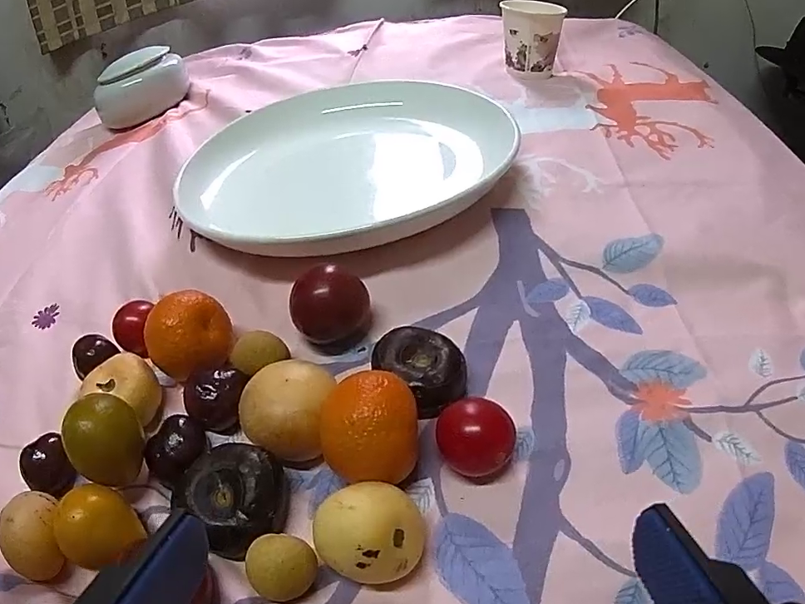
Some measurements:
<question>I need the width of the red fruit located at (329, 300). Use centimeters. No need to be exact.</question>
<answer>about 4 cm</answer>
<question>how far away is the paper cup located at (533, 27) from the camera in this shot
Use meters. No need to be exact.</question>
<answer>about 0.44 m</answer>
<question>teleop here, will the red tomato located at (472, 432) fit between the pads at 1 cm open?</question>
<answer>no</answer>
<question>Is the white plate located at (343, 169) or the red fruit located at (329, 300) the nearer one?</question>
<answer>the red fruit</answer>
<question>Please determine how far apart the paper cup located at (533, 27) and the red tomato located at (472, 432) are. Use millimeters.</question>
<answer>about 460 mm</answer>
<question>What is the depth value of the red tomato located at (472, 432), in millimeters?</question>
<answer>about 194 mm</answer>
